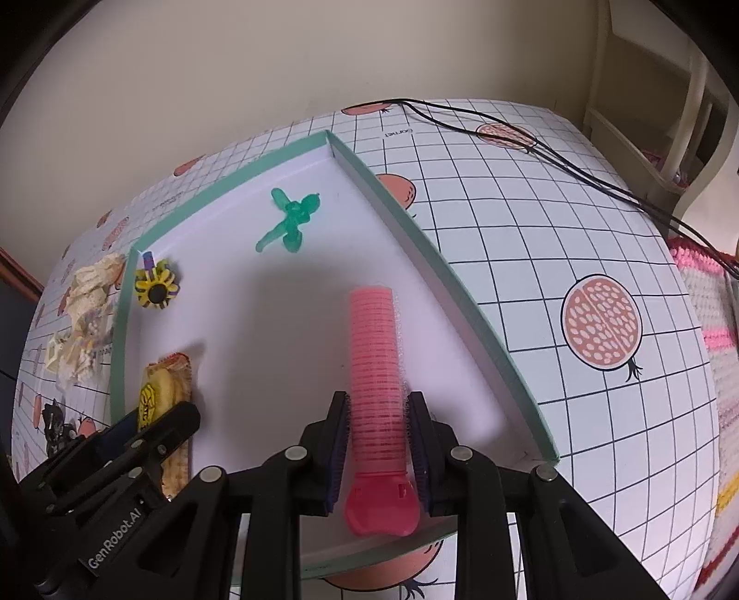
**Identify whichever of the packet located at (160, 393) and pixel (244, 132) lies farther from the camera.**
pixel (244, 132)

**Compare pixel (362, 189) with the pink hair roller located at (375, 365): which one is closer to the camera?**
the pink hair roller located at (375, 365)

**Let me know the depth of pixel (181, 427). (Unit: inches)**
roughly 4.4in

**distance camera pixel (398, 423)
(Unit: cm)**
roughly 10.9cm

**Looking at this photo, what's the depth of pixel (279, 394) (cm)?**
roughly 12.9cm

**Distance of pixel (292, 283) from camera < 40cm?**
yes

